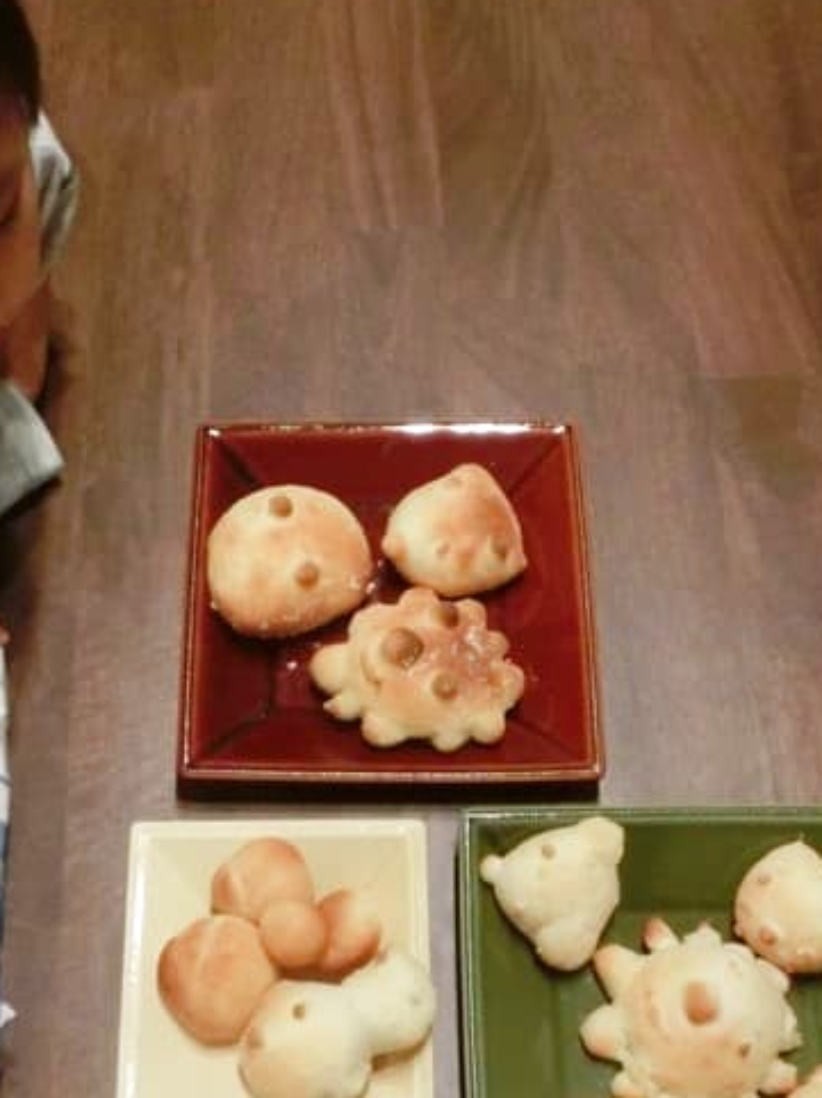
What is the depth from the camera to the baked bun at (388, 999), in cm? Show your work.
Edges: (375, 959), (417, 1050)
Physical span across the line of sight ≈ 5.4 cm
Span in pixels = √((417 − 375)² + (1050 − 959)²) = 100 px
Focal length ≈ 1430 px
Distance from the camera = focal length × physical span / span in pixels = 1430 × 5.4 / 100 = 77.2 cm
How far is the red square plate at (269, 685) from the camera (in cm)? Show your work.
Edges: (182, 605), (595, 605)
Physical span across the line of sight ≈ 26.0 cm
Span in pixels = 595 − 182 = 413 px
Distance from the camera = focal length × physical span / span in pixels = 1430 × 26.0 / 413 = 90.0 cm
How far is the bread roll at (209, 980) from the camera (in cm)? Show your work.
Edges: (217, 913), (217, 1047)
Physical span across the line of sight ≈ 7.3 cm
Span in pixels = 1047 − 913 = 134 px
Distance from the camera = focal length × physical span / span in pixels = 1430 × 7.3 / 134 = 77.9 cm
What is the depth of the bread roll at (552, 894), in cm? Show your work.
Edges: (565, 825), (565, 973)
Physical span across the line of sight ≈ 8.3 cm
Span in pixels = 973 − 825 = 148 px
Distance from the camera = focal length × physical span / span in pixels = 1430 × 8.3 / 148 = 80.2 cm
